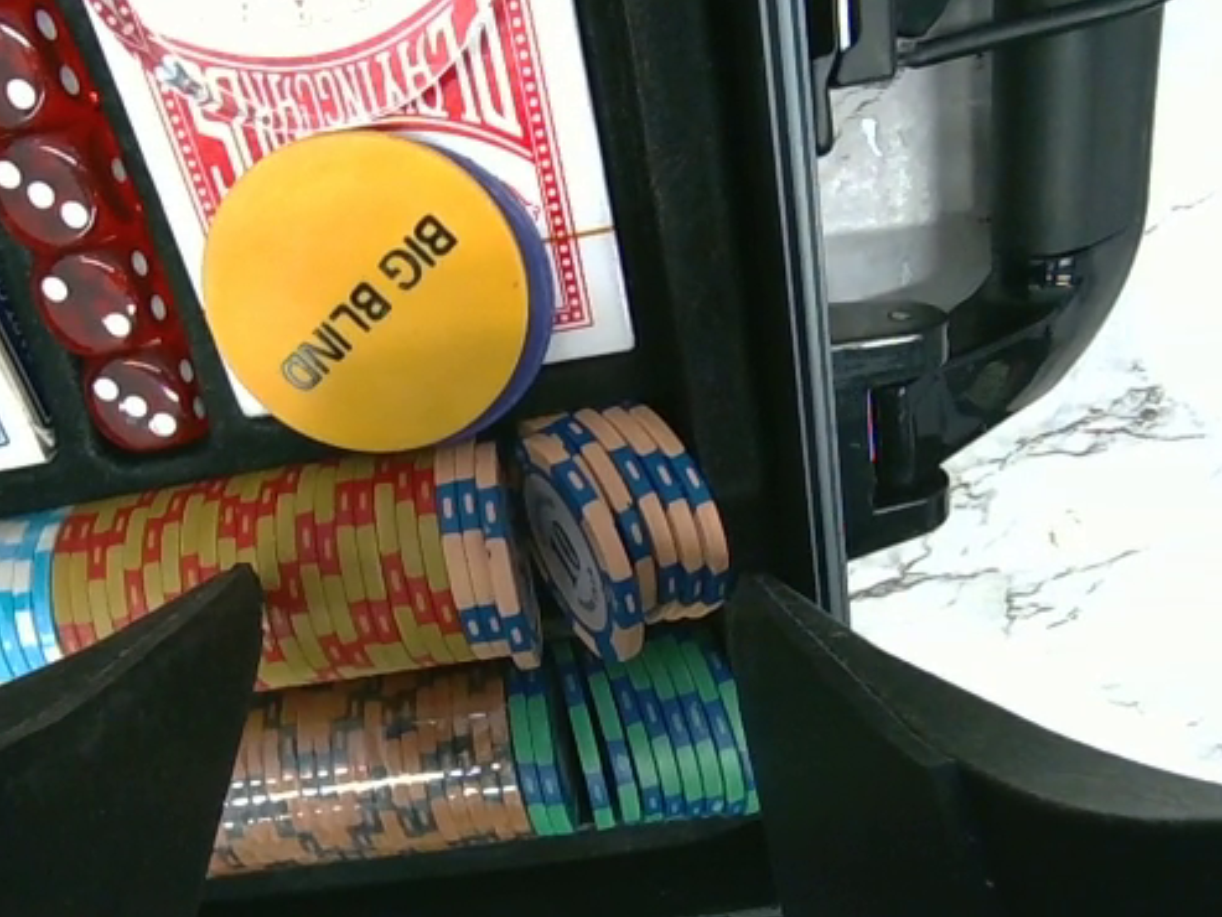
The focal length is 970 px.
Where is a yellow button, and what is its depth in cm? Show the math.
Location: (368, 296)
Edge pixels: (204, 291), (526, 291)
Span in the image = 526 − 204 = 322 px
Real span ≈ 4.7 cm
Distance from the camera = focal length × real span ÷ span in the image = 970 × 4.7 ÷ 322 = 14.2 cm
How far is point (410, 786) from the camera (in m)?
0.175
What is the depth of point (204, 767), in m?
0.125
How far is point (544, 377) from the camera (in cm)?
15.7
